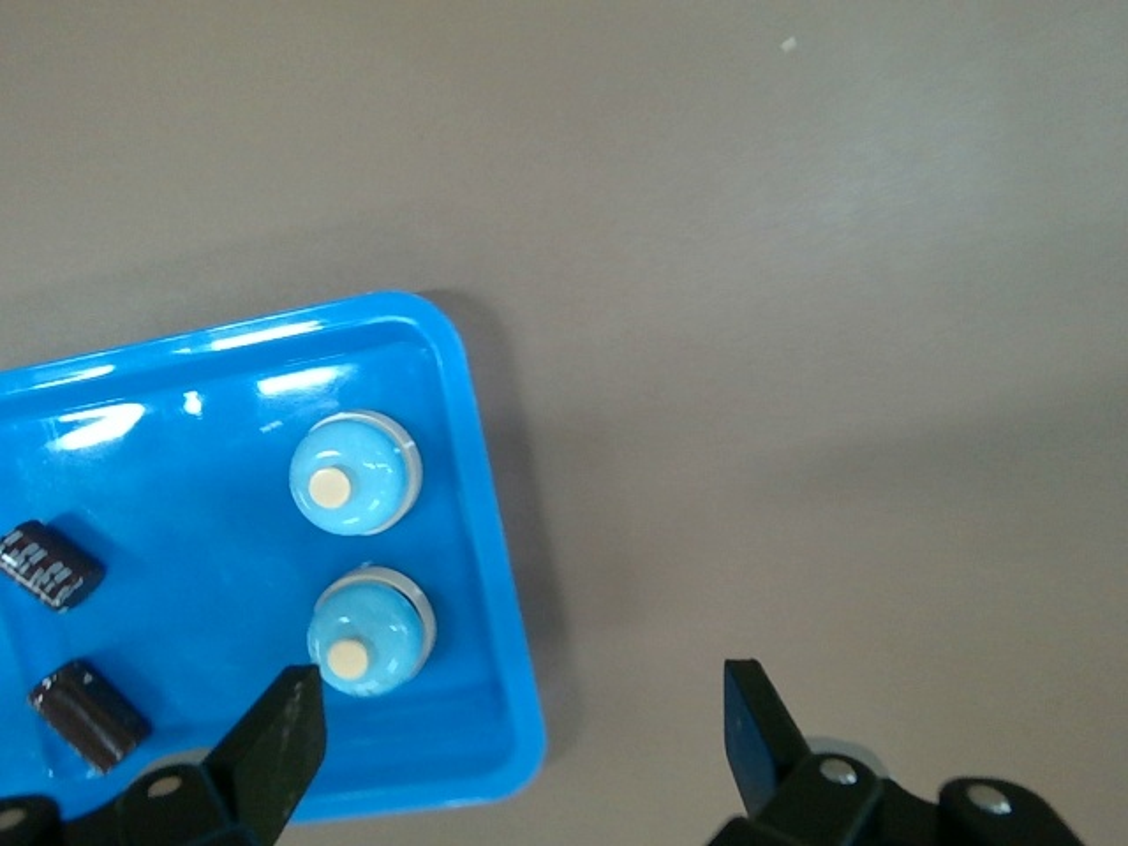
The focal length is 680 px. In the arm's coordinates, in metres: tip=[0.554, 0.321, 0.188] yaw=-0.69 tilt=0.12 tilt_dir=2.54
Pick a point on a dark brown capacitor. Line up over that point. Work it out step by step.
Dark brown capacitor: pixel (76, 700)
Going straight down, the gripper lands at: (586, 495)
Offset right in the image ≈ -0.270 m
Offset up in the image ≈ -0.108 m
Image right, in the arm's axes = (cos(yaw), sin(yaw)) = (cos(-0.69), sin(-0.69)) = (0.771, -0.637)
Image up, in the arm's axes = (-sin(yaw), cos(yaw)) = (0.637, 0.771)
Move = offset right × image right + offset up × image up = -0.270 × (0.771, -0.637) + (-0.108) × (0.637, 0.771) = (-0.277, 0.089) m
Goal = tip + move = (0.554, 0.321) + (-0.277, 0.089) = (0.277, 0.410) m
Length of the move = √((-0.277)² + 0.089²) = 0.291 m
Lined up before the move (within 0.02 m)? 0.291 ≥ 0.02, so no
